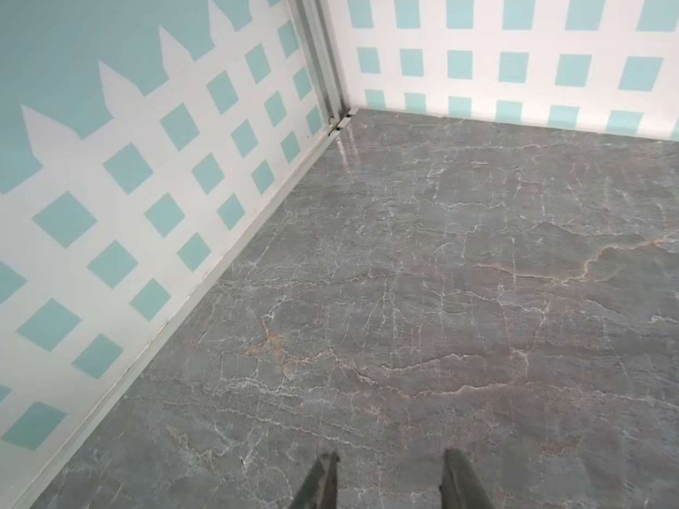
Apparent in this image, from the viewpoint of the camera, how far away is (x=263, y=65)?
439 millimetres

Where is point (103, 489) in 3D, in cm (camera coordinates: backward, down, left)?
(-25.5, 14.3, 15.0)

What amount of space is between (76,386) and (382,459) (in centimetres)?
28.0

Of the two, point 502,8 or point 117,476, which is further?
point 502,8

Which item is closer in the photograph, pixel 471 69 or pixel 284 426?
pixel 284 426

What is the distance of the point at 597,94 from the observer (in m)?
0.35

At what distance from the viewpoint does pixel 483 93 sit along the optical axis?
42.0 cm

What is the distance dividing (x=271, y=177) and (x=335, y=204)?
5.79 inches

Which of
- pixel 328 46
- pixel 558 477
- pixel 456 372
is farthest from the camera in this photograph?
pixel 328 46

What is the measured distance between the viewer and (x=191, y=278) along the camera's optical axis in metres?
0.42

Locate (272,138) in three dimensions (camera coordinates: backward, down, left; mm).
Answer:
(-478, -134, 79)

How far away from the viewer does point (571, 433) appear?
0.625ft

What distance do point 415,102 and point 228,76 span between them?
227mm

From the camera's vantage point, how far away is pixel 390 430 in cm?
22.2

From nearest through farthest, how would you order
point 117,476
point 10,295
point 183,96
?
point 117,476
point 10,295
point 183,96

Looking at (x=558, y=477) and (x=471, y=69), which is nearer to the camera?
(x=558, y=477)

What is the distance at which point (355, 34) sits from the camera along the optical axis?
0.47 metres

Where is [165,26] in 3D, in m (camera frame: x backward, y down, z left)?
(-0.344, -0.182, 0.145)

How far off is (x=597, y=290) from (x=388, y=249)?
0.539ft

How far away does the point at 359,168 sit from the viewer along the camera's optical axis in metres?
0.40

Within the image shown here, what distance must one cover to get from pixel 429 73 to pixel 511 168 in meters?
0.17

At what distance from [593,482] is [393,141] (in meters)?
0.35

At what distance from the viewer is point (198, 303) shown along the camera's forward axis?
0.34 meters
